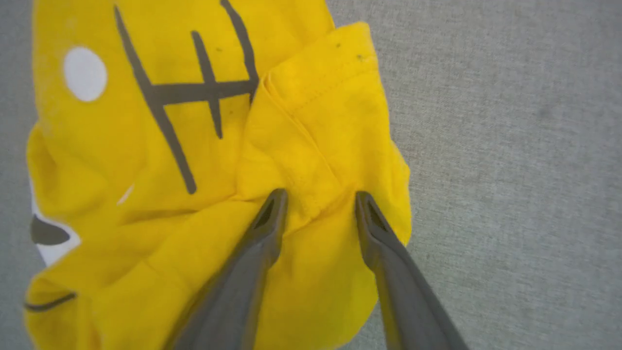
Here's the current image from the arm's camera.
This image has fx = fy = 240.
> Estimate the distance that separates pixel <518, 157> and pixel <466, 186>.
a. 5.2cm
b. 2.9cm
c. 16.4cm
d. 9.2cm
b
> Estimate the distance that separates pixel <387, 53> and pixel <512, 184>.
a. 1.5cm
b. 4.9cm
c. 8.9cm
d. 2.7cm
c
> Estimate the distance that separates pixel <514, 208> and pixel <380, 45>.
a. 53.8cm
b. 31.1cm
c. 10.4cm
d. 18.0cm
c
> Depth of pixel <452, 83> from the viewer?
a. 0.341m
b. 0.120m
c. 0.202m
b
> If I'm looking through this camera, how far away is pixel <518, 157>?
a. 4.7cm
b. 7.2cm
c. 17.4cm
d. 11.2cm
d
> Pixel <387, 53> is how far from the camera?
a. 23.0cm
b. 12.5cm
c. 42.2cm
b
